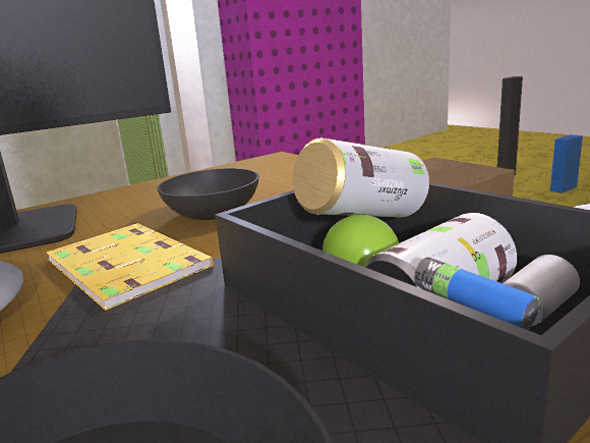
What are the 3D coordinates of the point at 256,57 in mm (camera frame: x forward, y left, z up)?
(1562, 131, 552)

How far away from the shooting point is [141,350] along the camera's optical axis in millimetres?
302

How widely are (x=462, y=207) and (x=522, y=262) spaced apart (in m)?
0.071

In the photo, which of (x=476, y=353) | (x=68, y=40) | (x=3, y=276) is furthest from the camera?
(x=68, y=40)

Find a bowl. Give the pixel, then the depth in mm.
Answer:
(208, 185), 745 mm

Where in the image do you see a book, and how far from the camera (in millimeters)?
(126, 264), 509 millimeters

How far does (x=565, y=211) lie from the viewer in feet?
1.293

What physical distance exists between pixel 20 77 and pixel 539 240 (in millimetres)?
653

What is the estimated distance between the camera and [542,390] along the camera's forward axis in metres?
0.236

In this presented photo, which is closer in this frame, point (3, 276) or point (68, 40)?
point (3, 276)

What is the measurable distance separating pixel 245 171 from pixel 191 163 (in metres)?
1.279

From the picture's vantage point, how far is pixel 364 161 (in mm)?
405

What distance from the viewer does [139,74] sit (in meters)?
0.676

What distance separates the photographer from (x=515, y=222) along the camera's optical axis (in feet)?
1.405

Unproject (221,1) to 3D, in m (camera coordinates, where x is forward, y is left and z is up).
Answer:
(1.621, 0.262, 0.776)

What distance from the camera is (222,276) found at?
0.490m

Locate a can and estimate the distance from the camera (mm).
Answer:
(358, 179), 397 mm

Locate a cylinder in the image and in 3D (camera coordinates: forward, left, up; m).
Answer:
(546, 283), at (0.361, -0.183, -0.045)

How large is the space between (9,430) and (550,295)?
14.58 inches

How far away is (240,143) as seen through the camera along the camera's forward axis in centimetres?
177.2
